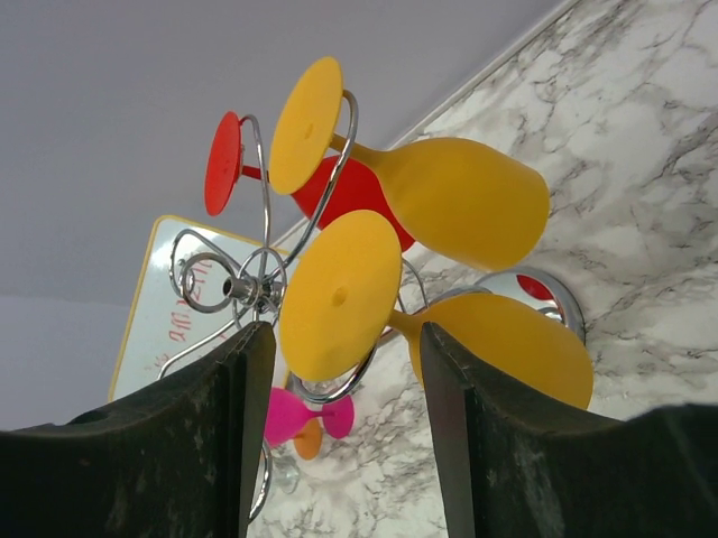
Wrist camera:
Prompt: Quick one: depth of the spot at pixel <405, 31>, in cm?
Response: The depth is 52.5 centimetres.

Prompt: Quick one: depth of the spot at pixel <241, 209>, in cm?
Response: The depth is 78.1 centimetres.

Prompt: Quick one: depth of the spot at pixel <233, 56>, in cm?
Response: The depth is 50.6 centimetres.

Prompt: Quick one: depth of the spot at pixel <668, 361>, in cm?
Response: The depth is 37.6 centimetres.

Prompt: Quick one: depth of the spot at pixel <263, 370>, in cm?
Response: The depth is 12.9 centimetres.

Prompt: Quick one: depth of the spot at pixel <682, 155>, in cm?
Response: The depth is 39.6 centimetres.

